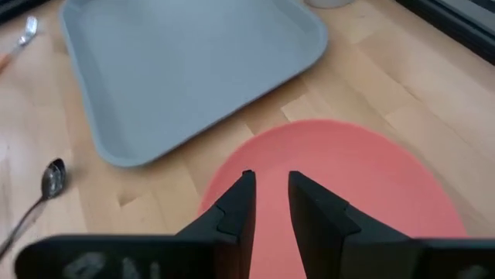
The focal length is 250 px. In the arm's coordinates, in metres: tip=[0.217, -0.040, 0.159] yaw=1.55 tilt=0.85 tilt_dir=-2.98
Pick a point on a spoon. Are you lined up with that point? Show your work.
Spoon: at (54, 183)
Going straight down, the gripper lands at: (289, 232)
Error right in the picture: about -0.298 m
Error up in the picture: about 0.062 m
Picture right, in the arm's axes = (cos(yaw), sin(yaw)) = (cos(1.55), sin(1.55)) = (0.021, 1.000)
Picture up, in the arm's axes = (-sin(yaw), cos(yaw)) = (-1.000, 0.021)
Move = error right * picture right + error up * picture up = -0.298 * (0.021, 1.000) + 0.062 * (-1.000, 0.021) = (-0.068, -0.297) m
Target = tip + move = (0.217, -0.040) + (-0.068, -0.297) = (0.149, -0.337) m
Length of the move = sqrt((-0.068)^2 + (-0.297)^2) = 0.305 m
Lined up (within 0.02 m)? 0.305 >= 0.02, so no
